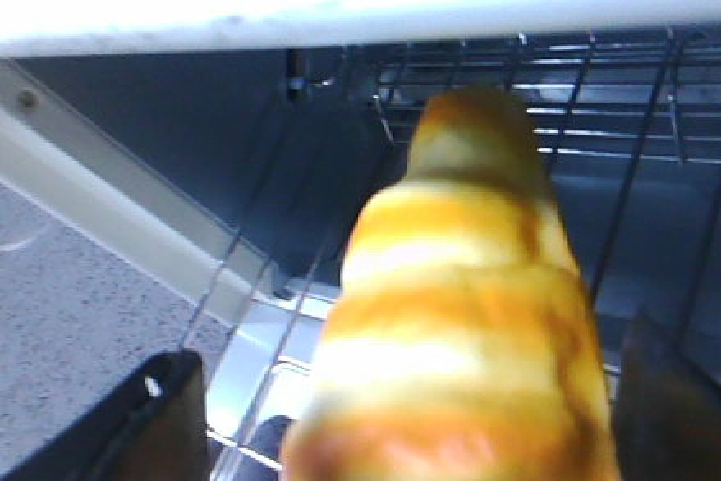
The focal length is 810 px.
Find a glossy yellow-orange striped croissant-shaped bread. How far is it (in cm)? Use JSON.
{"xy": [450, 473], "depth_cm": 9.8}
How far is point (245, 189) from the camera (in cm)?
28.3
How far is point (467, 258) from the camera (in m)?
0.117
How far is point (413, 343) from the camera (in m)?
0.109
